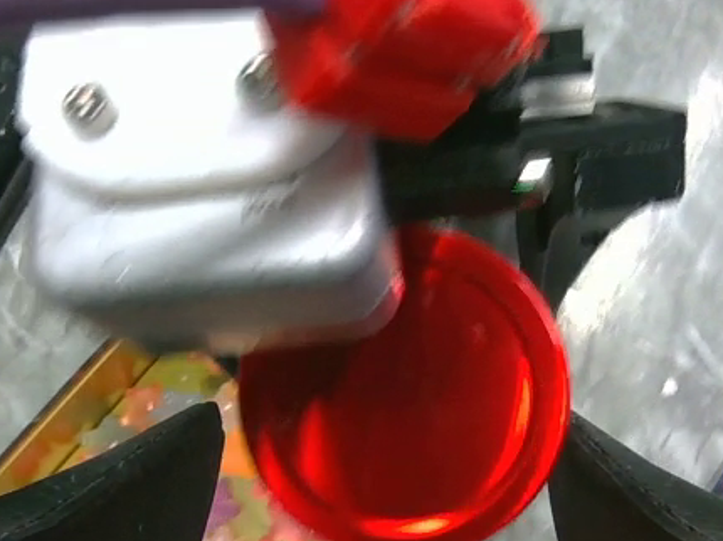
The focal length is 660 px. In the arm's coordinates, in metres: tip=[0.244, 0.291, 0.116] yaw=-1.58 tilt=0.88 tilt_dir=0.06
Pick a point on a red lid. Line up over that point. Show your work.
Red lid: pixel (406, 441)
Going straight down, the gripper lands at: (377, 423)
Error right in the image ≈ 0.009 m
Error up in the image ≈ 0.000 m
Image right, in the arm's axes = (cos(yaw), sin(yaw)) = (cos(-1.58), sin(-1.58)) = (-0.009, -1.000)
Image up, in the arm's axes = (-sin(yaw), cos(yaw)) = (1.000, -0.009)
Move = error right × image right + error up × image up = 0.009 × (-0.009, -1.000) + 0.000 × (1.000, -0.009) = (0.000, -0.009) m
New position = tip + move = (0.244, 0.291) + (0.000, -0.009) = (0.244, 0.282) m
Distance to move = √(0.000² + (-0.009)²) = 0.009 m
Lined up already (within 0.02 m)? 0.009 < 0.02, so yes
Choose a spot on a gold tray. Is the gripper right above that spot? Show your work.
Gold tray: pixel (125, 385)
Going straight down, the gripper lands at: (377, 423)
Error right in the image ≈ -0.109 m
Error up in the image ≈ 0.002 m
Image right, in the arm's axes = (cos(yaw), sin(yaw)) = (cos(-1.58), sin(-1.58)) = (-0.009, -1.000)
Image up, in the arm's axes = (-sin(yaw), cos(yaw)) = (1.000, -0.009)
Move = error right × image right + error up × image up = -0.109 × (-0.009, -1.000) + 0.002 × (1.000, -0.009) = (0.003, 0.109) m
New position = tip + move = (0.244, 0.291) + (0.003, 0.109) = (0.247, 0.400) m
Distance to move = √(0.003² + 0.109²) = 0.109 m
Lined up (within 0.02 m)? 0.109 ≥ 0.02, so no
